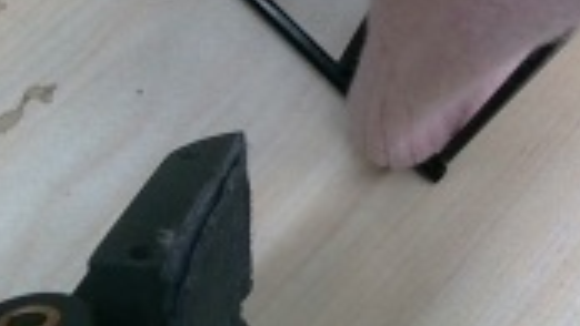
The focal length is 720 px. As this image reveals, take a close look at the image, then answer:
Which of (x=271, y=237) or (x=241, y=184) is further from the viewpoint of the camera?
(x=271, y=237)

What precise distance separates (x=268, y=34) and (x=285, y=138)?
0.088ft

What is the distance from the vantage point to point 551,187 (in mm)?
171

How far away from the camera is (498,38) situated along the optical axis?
0.10 meters

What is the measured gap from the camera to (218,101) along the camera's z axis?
0.18m

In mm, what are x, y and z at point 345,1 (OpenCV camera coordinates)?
(14, -41, 183)

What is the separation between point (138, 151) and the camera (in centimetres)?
17.6

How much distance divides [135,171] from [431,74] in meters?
0.09

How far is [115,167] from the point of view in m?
0.17

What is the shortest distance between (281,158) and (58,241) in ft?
0.18

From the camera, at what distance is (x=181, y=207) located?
84 mm

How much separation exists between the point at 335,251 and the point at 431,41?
3.03 inches

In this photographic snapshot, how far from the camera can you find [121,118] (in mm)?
178

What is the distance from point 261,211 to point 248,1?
53 mm

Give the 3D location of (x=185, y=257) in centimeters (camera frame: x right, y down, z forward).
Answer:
(-1.1, 1.0, 7.9)

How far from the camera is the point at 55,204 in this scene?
6.85 inches

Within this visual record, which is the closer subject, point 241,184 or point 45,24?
point 241,184

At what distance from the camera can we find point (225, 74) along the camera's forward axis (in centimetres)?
17.9

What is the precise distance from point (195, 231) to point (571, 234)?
117 mm

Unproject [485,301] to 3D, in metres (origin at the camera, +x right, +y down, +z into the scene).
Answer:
(0.046, 0.033, 0.167)
